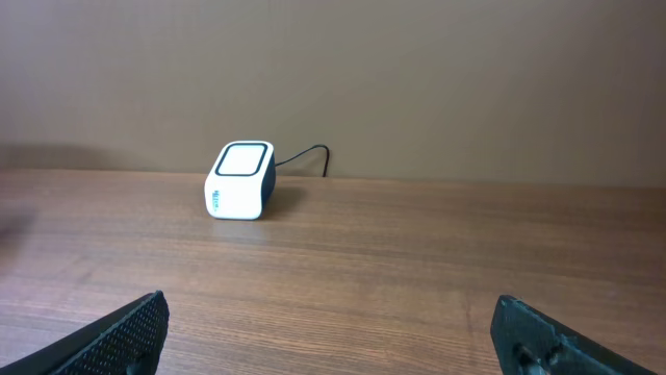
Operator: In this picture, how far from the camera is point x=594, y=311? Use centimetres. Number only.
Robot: 32.5
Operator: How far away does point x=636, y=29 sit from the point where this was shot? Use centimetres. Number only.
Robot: 46.4
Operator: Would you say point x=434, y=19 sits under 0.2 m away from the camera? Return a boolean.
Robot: False
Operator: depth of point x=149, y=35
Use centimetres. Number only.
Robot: 59.2
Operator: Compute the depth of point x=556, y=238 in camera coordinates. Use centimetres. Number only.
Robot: 43.7
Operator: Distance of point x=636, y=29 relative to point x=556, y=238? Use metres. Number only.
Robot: 0.313
